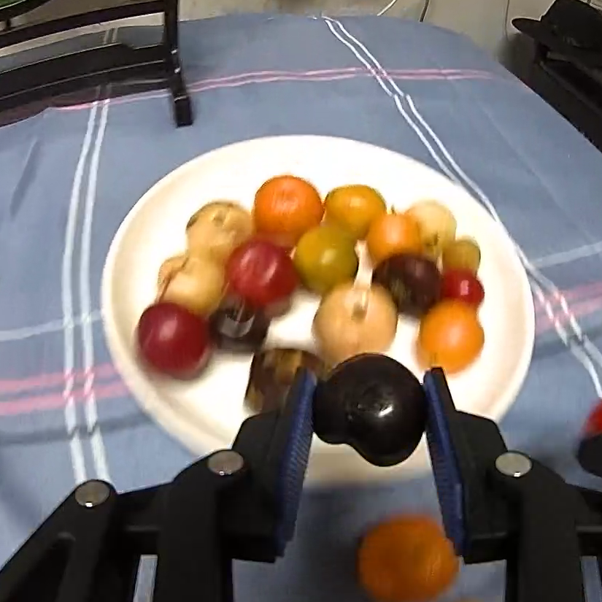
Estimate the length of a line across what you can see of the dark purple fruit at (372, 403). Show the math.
Physical span: about 2.5 cm
Edges: (351, 448), (393, 360)
Apparent span = sqrt((393 - 351)^2 + (448 - 360)^2) = 98 px
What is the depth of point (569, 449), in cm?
23.0
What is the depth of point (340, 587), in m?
0.168
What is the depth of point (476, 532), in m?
0.065
